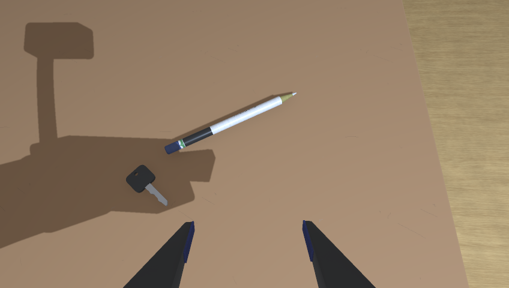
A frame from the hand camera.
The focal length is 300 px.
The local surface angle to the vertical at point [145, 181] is 89 degrees.
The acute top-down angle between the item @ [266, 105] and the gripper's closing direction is 25 degrees.
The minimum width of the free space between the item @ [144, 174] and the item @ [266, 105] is 2.3 centimeters.
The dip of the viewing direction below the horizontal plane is 61 degrees.
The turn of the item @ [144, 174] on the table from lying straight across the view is 42 degrees.
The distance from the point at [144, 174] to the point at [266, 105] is 14.1 centimeters.
